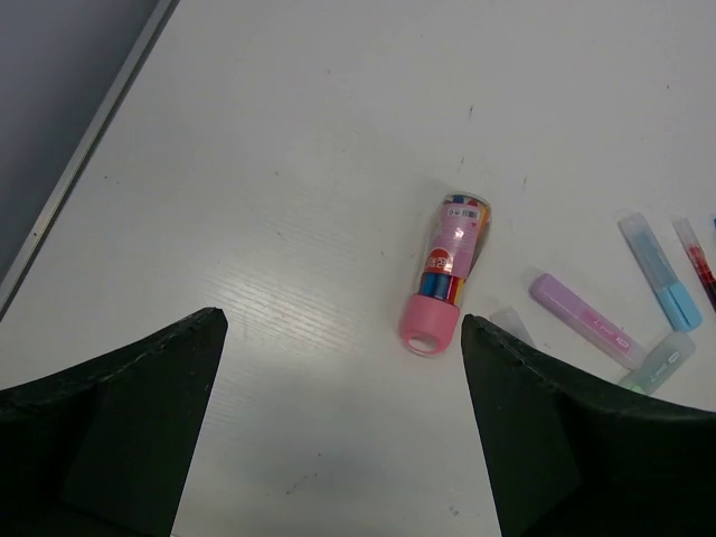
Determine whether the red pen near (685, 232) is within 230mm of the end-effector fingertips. No
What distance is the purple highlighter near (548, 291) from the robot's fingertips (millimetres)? 291
